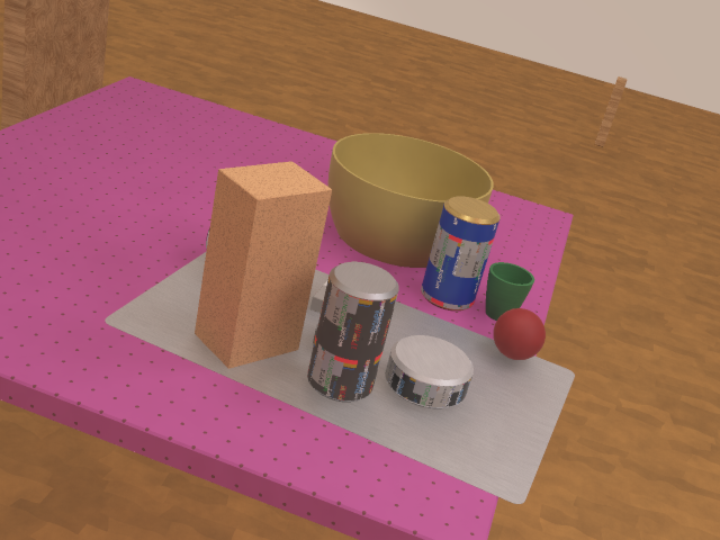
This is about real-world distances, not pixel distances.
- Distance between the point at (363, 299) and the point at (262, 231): 11.0 cm
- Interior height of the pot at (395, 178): 10.0 cm
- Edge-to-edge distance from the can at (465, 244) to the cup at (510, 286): 0.5 cm
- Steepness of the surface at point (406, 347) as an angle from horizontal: 0°
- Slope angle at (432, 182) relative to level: 78°
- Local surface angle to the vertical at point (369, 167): 10°
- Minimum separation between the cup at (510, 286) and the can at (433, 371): 13.4 cm
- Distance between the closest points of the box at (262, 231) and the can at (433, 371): 9.1 cm
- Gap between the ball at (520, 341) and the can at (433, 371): 6.5 cm
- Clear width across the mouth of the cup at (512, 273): 4.7 cm
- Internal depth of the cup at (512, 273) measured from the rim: 5.3 cm
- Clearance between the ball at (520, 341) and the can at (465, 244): 6.2 cm
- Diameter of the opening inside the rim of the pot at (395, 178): 20.5 cm
